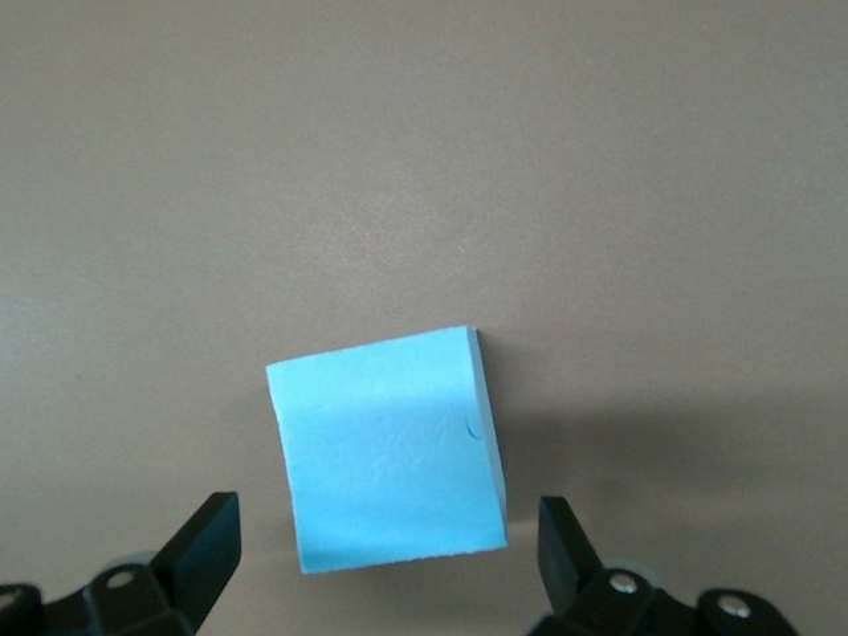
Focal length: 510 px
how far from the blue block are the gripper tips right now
Roughly 4 cm
